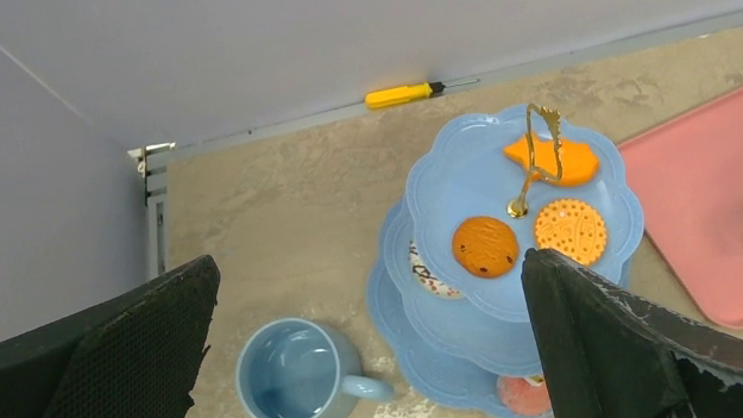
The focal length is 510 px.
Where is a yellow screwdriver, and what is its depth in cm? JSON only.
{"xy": [398, 95], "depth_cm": 64.2}
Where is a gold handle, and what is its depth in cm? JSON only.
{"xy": [517, 209], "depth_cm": 34.6}
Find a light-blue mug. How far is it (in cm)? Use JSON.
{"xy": [301, 381], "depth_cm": 49.1}
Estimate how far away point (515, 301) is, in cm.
32.0
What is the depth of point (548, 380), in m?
0.136
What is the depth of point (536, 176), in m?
0.350
